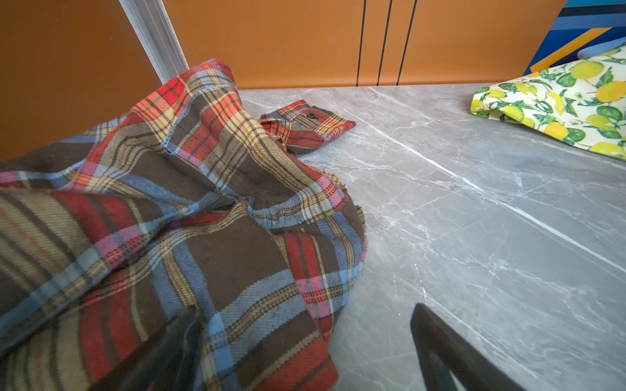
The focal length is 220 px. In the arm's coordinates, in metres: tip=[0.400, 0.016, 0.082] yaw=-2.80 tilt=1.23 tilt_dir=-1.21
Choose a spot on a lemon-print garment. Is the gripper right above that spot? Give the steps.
Lemon-print garment: pixel (548, 102)
Where the gripper would land: (312, 353)
Gap right in the image ≈ 0.302 m
Gap up in the image ≈ 0.230 m
Image right, in the arm's axes = (cos(yaw), sin(yaw)) = (cos(-2.80), sin(-2.80)) = (-0.942, -0.335)
Image up, in the arm's axes = (-sin(yaw), cos(yaw)) = (0.335, -0.942)
Move = gap right · image right + gap up · image up = 0.302 · (-0.942, -0.335) + 0.230 · (0.335, -0.942) = (-0.207, -0.318) m
Target = tip + move = (0.400, 0.016) + (-0.207, -0.318) = (0.193, -0.302) m
Distance to move = √((-0.207)² + (-0.318)²) = 0.379 m
Lined up (within 0.02 m)? 0.379 ≥ 0.02, so no
